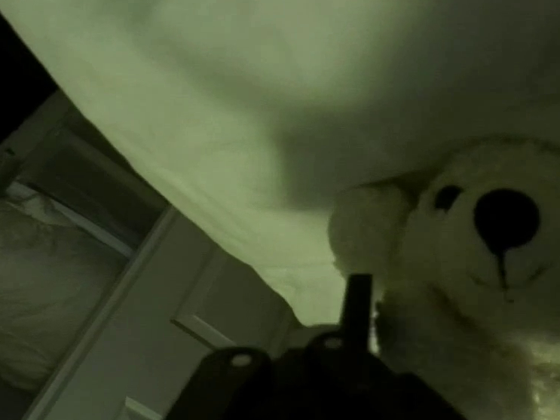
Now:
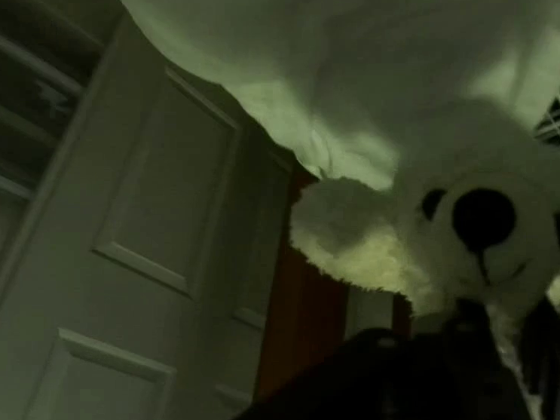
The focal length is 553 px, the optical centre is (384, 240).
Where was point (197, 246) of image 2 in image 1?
[274, 326]
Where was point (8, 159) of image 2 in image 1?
[120, 220]
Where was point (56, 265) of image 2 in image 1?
[136, 331]
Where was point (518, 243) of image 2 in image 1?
moved
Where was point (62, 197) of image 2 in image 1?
[155, 265]
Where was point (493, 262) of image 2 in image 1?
moved
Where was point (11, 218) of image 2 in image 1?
[111, 276]
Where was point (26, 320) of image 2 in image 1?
[98, 384]
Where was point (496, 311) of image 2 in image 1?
on the gripper
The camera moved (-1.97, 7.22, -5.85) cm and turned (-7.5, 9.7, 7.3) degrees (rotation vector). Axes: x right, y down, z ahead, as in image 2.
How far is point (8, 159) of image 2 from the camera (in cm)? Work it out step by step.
In image 1: (120, 220)
Lens distortion: small
With the camera's turn undone = (120, 220) rotated by (7.5, -9.7, -7.3) degrees = (-15, 185)
Shift in y = 185 − 159 = 26 px
Pixels from centre = 185 − 240 = -55 px
Depth = (focal length × move down − pixels from centre × move ahead) ÷ shift = (553 × 7.22 − (-55) × (-5.85)) ÷ 26 = (3992.66 − 321.75) ÷ 26 = 3670.91 ÷ 26 = 141.2 cm
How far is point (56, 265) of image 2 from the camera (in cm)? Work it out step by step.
In image 1: (136, 331)
Lens distortion: small
With the camera's turn undone = (136, 331) rotated by (7.5, -9.7, -7.3) degrees = (30, 302)
Shift in y = 302 − 265 = 37 px
Pixels from centre = 302 − 240 = 62 px
Depth = (focal length × move down − pixels from centre × move ahead) ÷ shift = (553 × 7.22 − 62 × (-5.85)) ÷ 37 = (3992.66 − (-362.7)) ÷ 37 = 4355.36 ÷ 37 = 117.7 cm
